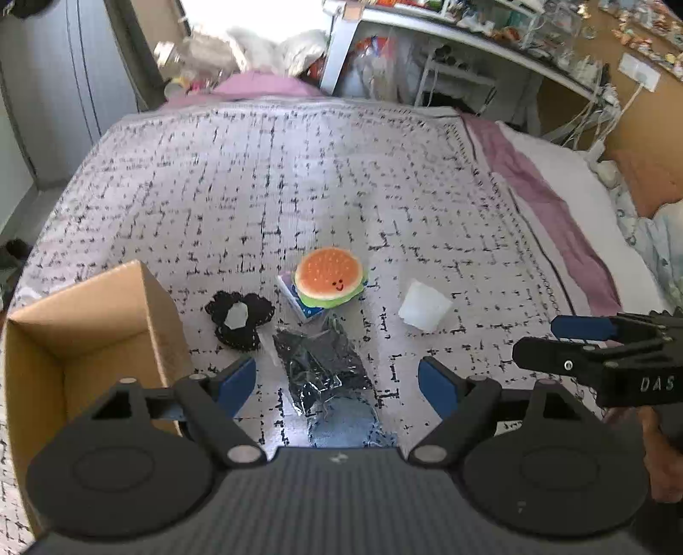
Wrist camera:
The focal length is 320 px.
Is the width of the burger plush near (328, 276) small enough for fingers that open to 3 centimeters? -> no
To place the burger plush near (328, 276) at the cardboard box near (103, 330), which direction across the image would it travel, left or right? -> left
